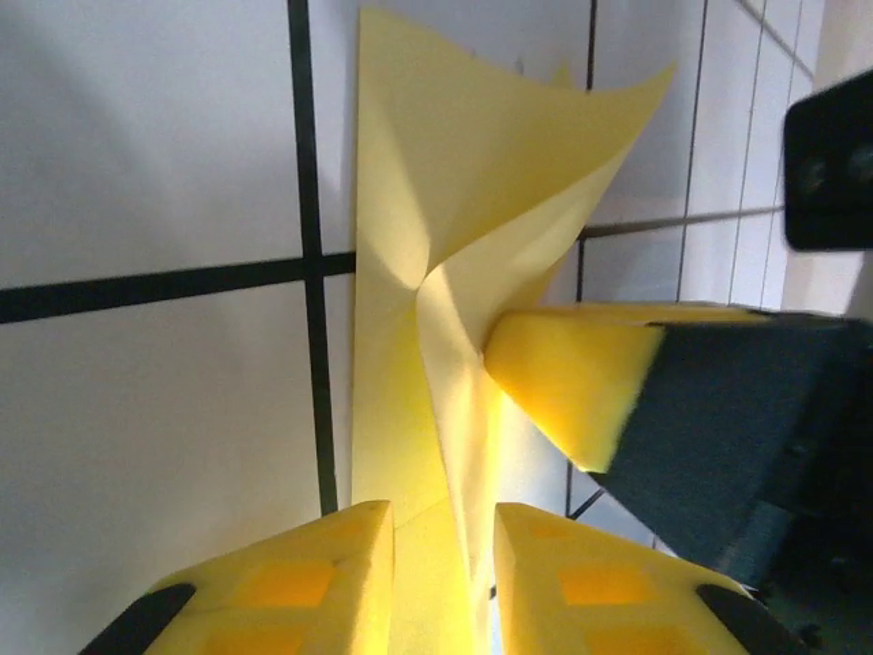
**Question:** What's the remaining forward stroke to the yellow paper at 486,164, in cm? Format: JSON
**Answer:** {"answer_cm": 5.9}

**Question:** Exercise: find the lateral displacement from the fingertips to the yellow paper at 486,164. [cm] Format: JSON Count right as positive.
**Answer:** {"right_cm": 1.0}

